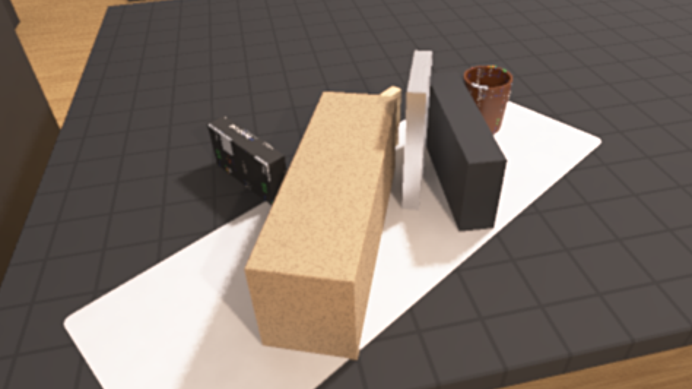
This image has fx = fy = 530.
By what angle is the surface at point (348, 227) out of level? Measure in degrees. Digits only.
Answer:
0
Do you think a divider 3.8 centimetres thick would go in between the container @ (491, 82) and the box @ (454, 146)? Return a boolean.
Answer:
false
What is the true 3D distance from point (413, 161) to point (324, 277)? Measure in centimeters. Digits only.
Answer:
19.0
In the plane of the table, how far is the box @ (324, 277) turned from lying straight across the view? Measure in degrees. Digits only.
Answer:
79
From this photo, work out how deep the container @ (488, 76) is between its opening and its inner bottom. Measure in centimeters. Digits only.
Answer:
5.9
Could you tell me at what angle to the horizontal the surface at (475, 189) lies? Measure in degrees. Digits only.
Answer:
90
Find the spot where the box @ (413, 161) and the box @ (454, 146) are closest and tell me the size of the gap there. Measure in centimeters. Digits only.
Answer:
0.9
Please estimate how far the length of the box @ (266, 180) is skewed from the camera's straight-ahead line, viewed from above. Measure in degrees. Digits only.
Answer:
42
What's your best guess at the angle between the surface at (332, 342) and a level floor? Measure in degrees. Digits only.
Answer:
90
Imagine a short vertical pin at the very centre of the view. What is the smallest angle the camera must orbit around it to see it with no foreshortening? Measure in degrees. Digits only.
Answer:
40
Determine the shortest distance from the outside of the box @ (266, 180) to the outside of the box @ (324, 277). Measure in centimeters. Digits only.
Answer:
2.8
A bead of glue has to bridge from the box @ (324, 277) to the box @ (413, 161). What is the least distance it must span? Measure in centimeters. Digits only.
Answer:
1.5
